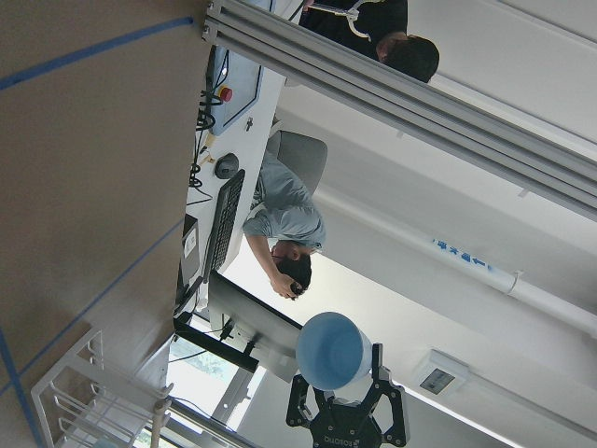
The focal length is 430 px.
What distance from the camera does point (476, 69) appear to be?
2.265 metres

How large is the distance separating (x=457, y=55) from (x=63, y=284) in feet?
7.374

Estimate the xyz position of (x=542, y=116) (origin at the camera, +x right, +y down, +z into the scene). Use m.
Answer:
(1.278, -0.579, 2.270)

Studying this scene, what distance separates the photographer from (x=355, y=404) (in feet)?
1.775

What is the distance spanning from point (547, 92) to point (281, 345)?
1939 millimetres

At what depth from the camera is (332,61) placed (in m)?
0.552

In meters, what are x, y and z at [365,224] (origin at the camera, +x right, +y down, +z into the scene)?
(0.408, -0.013, 2.674)

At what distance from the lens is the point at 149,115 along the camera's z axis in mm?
585

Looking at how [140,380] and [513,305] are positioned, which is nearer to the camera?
[140,380]

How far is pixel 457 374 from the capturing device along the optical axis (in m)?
2.535

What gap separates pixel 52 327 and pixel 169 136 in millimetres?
319

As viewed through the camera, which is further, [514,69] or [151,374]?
[514,69]

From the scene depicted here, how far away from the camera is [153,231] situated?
0.769m

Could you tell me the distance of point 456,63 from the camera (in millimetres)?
2281

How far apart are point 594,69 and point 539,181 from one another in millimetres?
2031

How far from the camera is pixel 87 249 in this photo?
1.961ft

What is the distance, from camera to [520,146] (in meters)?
0.526

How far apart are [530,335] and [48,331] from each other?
2.515 m

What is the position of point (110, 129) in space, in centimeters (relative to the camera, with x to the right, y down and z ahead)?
(-22.7, -11.7, 52.3)

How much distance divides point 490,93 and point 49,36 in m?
2.348

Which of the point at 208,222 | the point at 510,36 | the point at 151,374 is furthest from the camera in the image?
the point at 510,36

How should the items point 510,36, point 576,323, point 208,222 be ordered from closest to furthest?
point 208,222 → point 510,36 → point 576,323

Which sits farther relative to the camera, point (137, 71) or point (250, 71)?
point (250, 71)
